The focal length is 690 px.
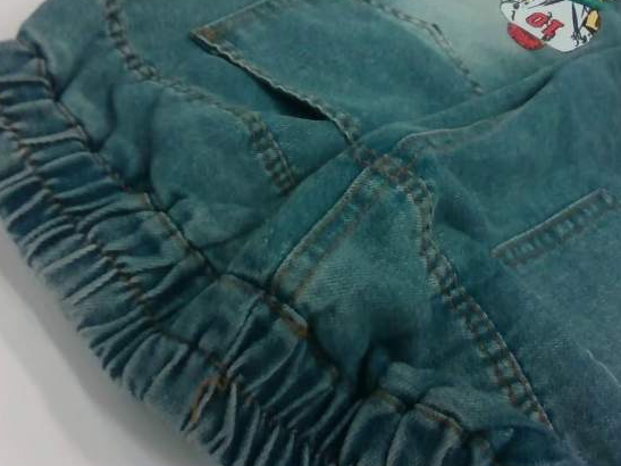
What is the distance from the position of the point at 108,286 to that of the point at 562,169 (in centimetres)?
19.9

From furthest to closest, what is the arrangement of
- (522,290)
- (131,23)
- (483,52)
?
(483,52) > (131,23) > (522,290)

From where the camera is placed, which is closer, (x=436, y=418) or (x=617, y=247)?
(x=436, y=418)

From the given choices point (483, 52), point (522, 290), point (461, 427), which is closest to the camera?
point (461, 427)

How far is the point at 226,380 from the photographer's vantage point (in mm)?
190

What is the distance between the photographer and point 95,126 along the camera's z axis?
240 millimetres

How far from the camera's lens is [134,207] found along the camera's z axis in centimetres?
22.2

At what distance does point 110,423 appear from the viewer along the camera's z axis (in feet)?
0.62

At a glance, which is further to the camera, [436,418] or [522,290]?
[522,290]

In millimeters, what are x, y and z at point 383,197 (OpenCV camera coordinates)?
(25, -12, 238)

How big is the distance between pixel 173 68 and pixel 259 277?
110 mm

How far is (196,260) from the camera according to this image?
0.704 feet

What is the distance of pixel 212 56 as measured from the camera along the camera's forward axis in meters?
0.29

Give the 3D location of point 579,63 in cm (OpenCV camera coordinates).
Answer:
(12.6, -8.0, 33.1)

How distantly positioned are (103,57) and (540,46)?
10.26 inches

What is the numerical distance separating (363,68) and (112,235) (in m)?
0.16

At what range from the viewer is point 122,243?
0.21m

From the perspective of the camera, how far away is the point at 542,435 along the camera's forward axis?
0.640 feet

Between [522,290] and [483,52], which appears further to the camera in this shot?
[483,52]

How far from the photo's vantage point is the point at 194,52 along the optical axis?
28.6 centimetres

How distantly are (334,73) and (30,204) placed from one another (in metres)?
0.16

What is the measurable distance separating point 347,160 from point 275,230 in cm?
4.5

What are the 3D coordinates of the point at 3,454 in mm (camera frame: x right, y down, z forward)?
(-78, 56, 176)
